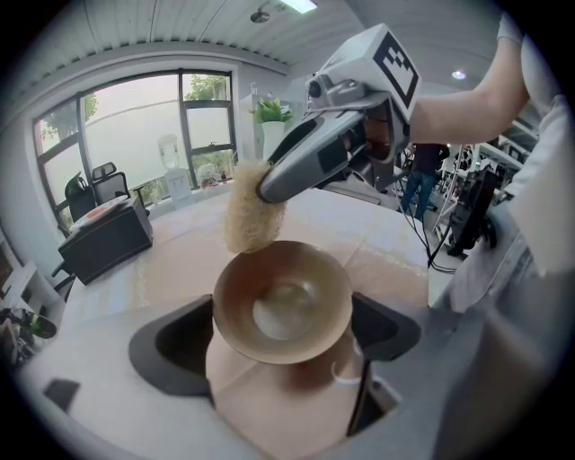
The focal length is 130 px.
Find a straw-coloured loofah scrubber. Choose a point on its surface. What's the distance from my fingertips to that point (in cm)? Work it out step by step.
Where the fingertips would meet: pixel (293, 291), depth: about 11.0 cm
Straw-coloured loofah scrubber: pixel (252, 216), depth: about 11.6 cm
Forward = object depth - fingertip depth = 11.6 - 11.0 = 0.6 cm
Right of the fingertips: about -3.5 cm
Down from the fingertips: about -6.5 cm
Distance = sqrt(forward^2 + right^2 + down^2) = sqrt(0.6^2 + (-3.5)^2 + (-6.5)^2) = 7.4 cm
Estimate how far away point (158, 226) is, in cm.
27.8
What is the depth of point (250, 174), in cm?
10.0
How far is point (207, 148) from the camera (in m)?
1.991
